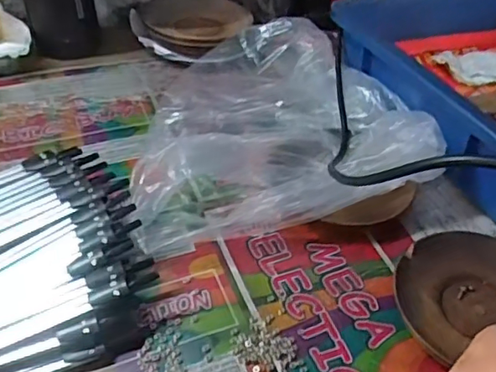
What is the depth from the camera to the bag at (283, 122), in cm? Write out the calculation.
Edge pixels: (134, 235), (438, 128)
True span parallel to the image plane ≈ 27.6 cm
Span in pixels = √((438 - 134)² + (235 - 128)²) = 322 px
Focal length ≈ 550 px
Distance from the camera = focal length × true span / span in pixels = 550 × 27.6 / 322 = 47.1 cm
